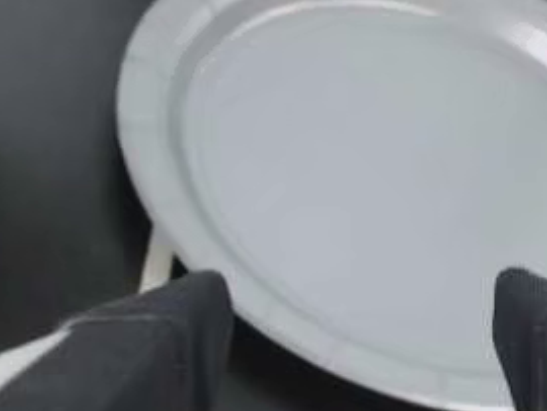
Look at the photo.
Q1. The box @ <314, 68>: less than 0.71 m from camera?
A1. Not visible

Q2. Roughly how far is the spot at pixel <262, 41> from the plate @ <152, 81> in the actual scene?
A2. 0.066 m

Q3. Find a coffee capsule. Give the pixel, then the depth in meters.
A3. Not visible

